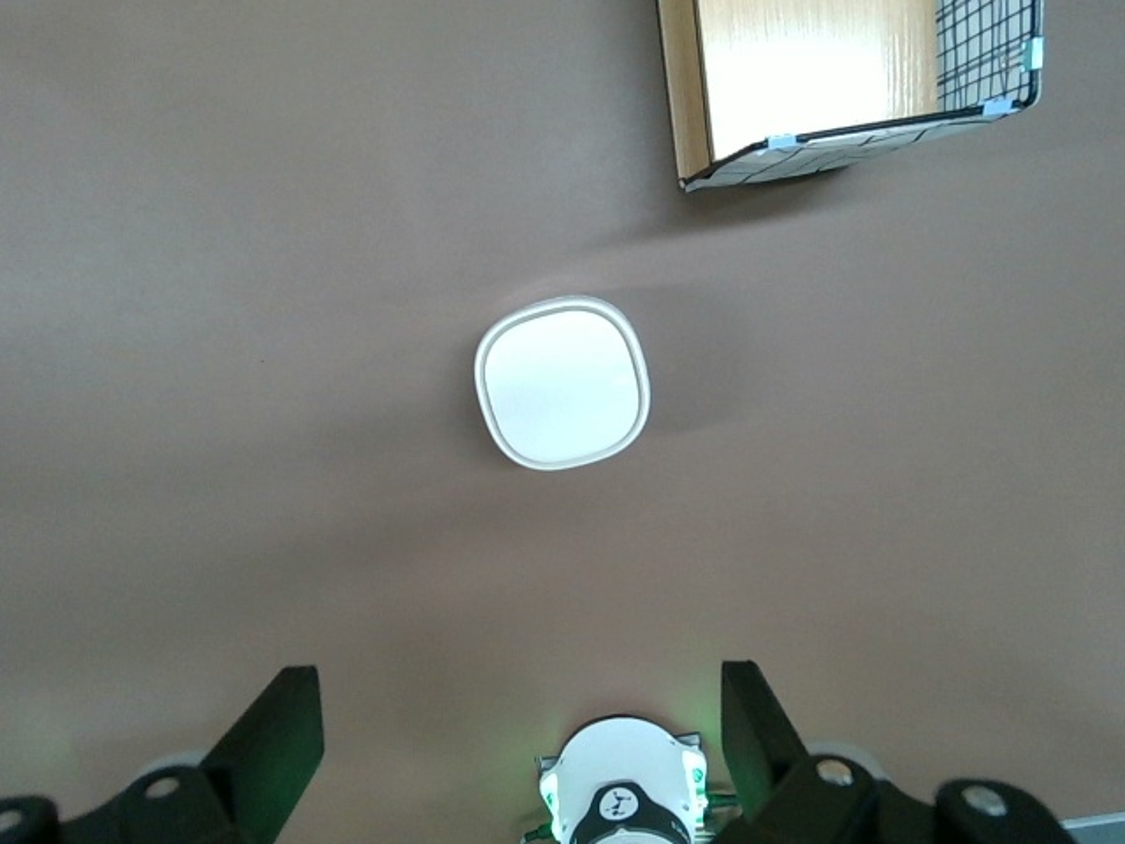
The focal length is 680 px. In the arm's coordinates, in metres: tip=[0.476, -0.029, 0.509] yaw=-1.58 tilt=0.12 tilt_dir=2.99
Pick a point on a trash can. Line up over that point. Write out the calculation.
Trash can: pixel (559, 382)
Going straight down, the gripper lands at: (568, 369)
Gap right in the picture ≈ -0.007 m
Gap up in the picture ≈ -0.009 m
Picture right, in the arm's axes = (cos(yaw), sin(yaw)) = (cos(-1.58), sin(-1.58)) = (-0.009, -1.000)
Picture up, in the arm's axes = (-sin(yaw), cos(yaw)) = (1.000, -0.009)
Move = gap right · picture right + gap up · picture up = -0.007 · (-0.009, -1.000) + (-0.009) · (1.000, -0.009) = (-0.009, 0.007) m
New position = tip + move = (0.476, -0.029) + (-0.009, 0.007) = (0.467, -0.022) m
Length of the move = √((-0.009)² + 0.007²) = 0.011 m
Lined up to begin with (within 0.02 m)? 0.011 < 0.02, so yes
